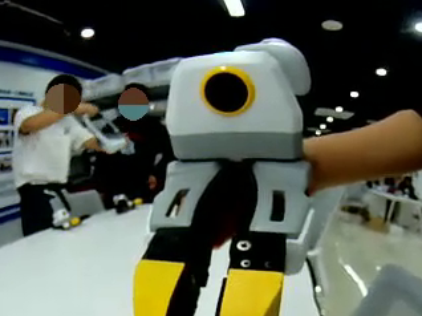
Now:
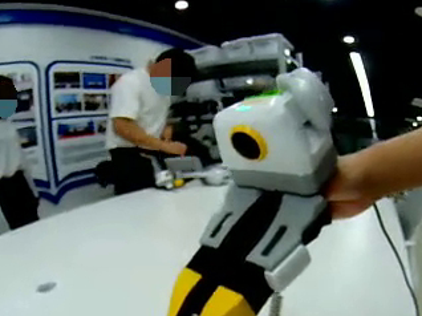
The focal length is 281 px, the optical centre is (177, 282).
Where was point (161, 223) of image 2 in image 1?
[56, 269]
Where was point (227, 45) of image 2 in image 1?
[129, 73]
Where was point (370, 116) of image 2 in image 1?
hidden
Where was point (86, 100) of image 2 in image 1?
out of view
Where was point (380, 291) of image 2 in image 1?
[284, 314]
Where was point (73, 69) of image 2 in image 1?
out of view
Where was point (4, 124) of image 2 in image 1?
out of view
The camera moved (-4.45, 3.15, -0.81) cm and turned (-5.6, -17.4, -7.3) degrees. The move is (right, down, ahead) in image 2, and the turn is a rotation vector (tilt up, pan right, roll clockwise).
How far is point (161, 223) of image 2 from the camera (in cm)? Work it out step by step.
Same point in image 1: (56, 269)
Lens distortion: too large to triangulate
Depth by eye ≈ 80.1 cm
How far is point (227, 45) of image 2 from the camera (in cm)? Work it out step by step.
Same point in image 1: (129, 73)
Lens distortion: too large to triangulate
Depth by eye ≈ 184.2 cm
